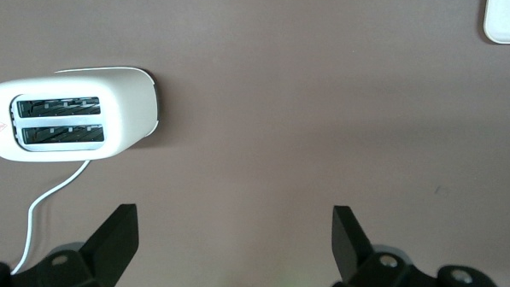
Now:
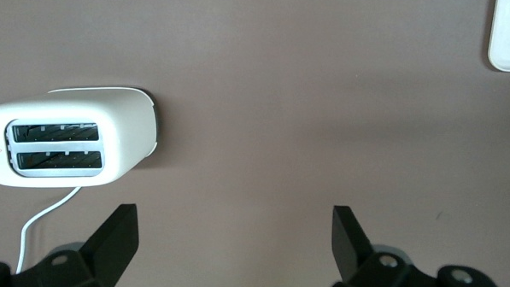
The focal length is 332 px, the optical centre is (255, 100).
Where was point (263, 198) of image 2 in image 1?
[263, 175]
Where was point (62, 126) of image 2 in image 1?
[65, 104]
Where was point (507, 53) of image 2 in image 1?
[503, 25]
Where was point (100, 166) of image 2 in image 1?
[102, 139]
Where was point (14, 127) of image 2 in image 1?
[18, 103]
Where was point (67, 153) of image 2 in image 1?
[70, 129]
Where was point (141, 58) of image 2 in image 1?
[141, 38]
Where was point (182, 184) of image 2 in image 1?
[183, 162]
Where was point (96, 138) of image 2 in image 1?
[98, 112]
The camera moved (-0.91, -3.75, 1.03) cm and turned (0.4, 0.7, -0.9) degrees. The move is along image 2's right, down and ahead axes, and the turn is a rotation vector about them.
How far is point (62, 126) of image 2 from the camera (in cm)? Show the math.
Same point in image 1: (65, 104)
Lens distortion: small
Without the rotation = (65, 104) rotated by (-0.4, -0.7, 0.9) degrees = (60, 103)
Disparity in y = 103 - 126 = -23 px
Pixels from centre = 103 - 100 = 3 px
Depth = (focal length * move down - pixels from centre * move ahead) / disparity = (332 * (-3.75) - 3 * 1.03) / (-23) = (-1245 - 3.09) / (-23) = -1248.09 / (-23) = 54.3 cm
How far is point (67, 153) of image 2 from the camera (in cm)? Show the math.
Same point in image 1: (70, 129)
Lens distortion: small
Without the rotation = (70, 129) rotated by (-0.4, -0.7, 0.9) degrees = (64, 129)
Disparity in y = 129 - 153 = -24 px
Pixels from centre = 129 - 100 = 29 px
Depth = (focal length * move down - pixels from centre * move ahead) / disparity = (332 * (-3.75) - 29 * 1.03) / (-24) = (-1245 - 29.87) / (-24) = -1274.87 / (-24) = 53.1 cm
